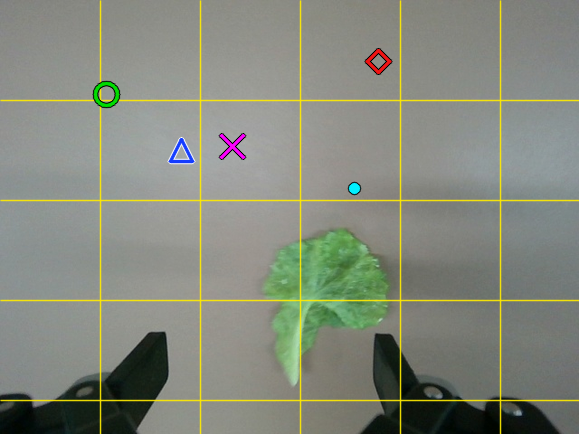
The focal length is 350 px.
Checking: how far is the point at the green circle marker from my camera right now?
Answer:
About 38.1 cm.
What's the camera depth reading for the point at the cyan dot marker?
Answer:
About 36.7 cm.
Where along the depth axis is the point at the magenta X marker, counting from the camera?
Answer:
About 37.4 cm.
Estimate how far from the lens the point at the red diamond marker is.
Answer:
About 34.6 cm.
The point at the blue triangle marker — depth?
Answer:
About 38.1 cm.
